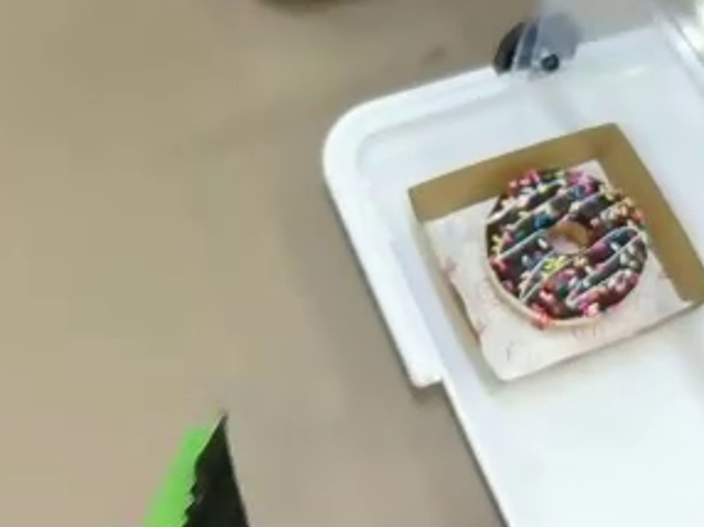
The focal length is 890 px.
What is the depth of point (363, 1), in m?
0.626
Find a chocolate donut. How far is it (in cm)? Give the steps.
Position in the image: (567, 235)
Edges: (508, 189), (621, 302)
Apparent size = √((621 − 508)² + (302 − 189)²) = 160 px
Actual size ≈ 9.2 cm
Depth = focal length × actual size ÷ apparent size = 890 × 9.2 ÷ 160 = 51.2 cm
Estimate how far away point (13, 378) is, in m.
0.468
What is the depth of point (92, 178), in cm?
53.6
